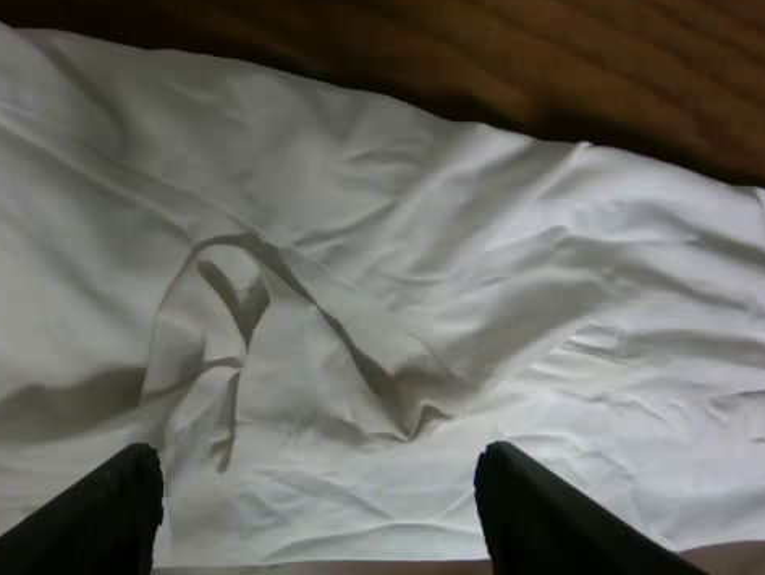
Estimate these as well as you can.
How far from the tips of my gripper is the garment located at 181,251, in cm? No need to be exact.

It's 9 centimetres.

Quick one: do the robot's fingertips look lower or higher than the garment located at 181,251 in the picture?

In the picture, the robot's fingertips appear lower than the garment located at 181,251.

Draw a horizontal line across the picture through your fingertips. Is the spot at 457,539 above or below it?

In the picture, the spot at 457,539 is below the fingertips.

